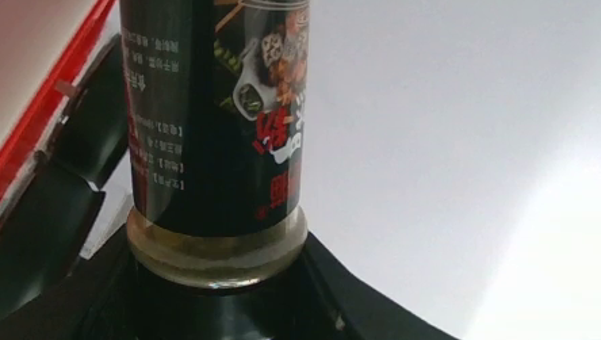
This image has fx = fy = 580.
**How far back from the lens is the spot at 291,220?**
approx. 11.6 cm

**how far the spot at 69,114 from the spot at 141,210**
approx. 10.8 cm

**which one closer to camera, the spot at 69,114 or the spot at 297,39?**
the spot at 297,39

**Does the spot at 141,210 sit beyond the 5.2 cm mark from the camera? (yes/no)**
yes

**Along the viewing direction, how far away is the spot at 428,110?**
approx. 50.0 cm

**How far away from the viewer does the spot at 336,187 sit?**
approx. 61.5 cm

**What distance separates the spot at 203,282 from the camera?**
approx. 10.9 cm

